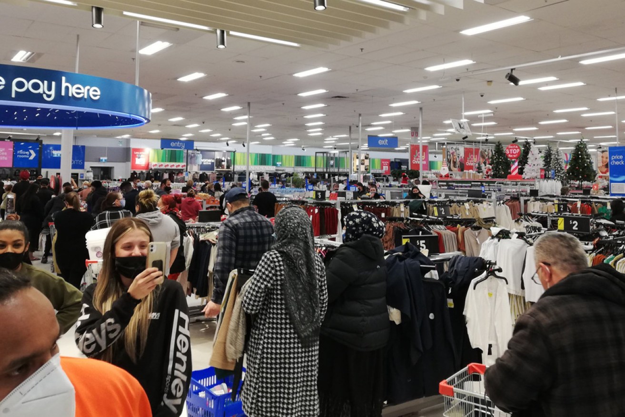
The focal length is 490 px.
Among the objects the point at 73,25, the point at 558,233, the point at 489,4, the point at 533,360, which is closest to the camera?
the point at 533,360

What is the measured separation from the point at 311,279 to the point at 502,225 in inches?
309

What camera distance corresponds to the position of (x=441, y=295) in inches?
136

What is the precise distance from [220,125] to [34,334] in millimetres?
21496

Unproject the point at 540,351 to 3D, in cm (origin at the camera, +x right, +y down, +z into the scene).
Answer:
(80, 50, 173)

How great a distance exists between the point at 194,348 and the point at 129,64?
7.27m

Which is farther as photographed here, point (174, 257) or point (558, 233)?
point (174, 257)

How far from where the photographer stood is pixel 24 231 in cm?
252

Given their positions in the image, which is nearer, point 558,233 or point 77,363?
point 77,363

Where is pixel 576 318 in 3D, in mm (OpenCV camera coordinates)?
(928, 387, 1723)

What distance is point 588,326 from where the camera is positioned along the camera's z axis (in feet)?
5.63

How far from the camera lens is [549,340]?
1726 mm

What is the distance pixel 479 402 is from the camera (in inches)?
96.9

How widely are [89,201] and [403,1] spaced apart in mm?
7482

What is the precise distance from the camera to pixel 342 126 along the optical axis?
21.4 m

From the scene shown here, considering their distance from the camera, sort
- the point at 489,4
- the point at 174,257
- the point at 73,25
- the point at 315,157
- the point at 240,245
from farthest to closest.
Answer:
the point at 315,157
the point at 73,25
the point at 489,4
the point at 174,257
the point at 240,245

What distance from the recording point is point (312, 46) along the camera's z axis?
694cm

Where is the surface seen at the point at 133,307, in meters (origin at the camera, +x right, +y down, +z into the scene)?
(-0.60, 0.33, 1.63)

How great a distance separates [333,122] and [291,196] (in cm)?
852

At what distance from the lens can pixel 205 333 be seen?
5891 millimetres

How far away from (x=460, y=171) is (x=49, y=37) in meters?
16.6

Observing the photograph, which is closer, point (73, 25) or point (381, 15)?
point (381, 15)

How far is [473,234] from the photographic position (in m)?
6.93
